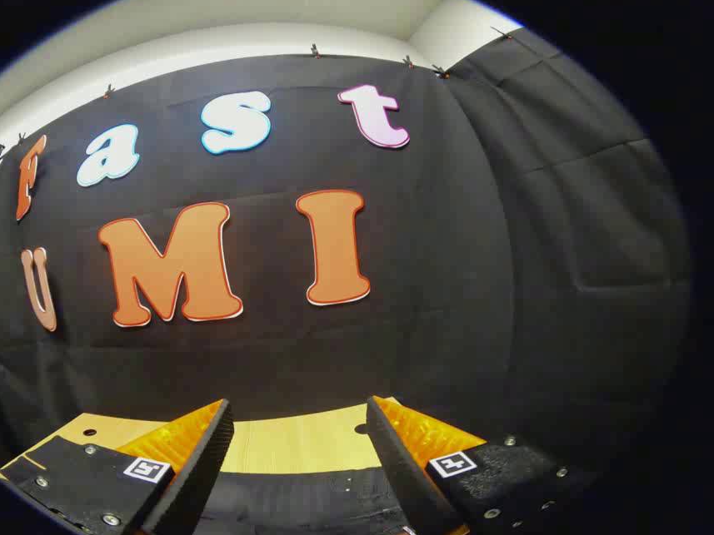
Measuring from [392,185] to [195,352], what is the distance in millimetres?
732

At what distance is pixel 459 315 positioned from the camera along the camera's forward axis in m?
0.764

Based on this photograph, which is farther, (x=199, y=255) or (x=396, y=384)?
(x=396, y=384)

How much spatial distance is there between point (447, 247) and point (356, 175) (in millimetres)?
359

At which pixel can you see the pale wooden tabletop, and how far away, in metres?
(290, 444), 0.502 metres

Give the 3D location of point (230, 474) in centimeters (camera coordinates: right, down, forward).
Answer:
(-22.6, 49.3, 34.4)

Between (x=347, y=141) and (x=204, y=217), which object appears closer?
(x=204, y=217)

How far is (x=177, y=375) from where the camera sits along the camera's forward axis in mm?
512

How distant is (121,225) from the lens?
1.427 ft

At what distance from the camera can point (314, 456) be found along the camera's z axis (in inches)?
17.82

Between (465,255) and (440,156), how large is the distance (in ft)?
1.211

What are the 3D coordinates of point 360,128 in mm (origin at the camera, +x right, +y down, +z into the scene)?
(36, -465, 696)

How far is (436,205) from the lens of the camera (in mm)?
795

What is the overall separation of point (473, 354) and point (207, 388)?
77.8 cm

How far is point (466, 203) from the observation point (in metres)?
0.760

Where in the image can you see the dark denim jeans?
[298,512]

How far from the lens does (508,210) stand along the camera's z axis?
2.284 ft

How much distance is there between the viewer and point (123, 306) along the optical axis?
446 mm

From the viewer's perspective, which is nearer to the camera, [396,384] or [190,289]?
[190,289]
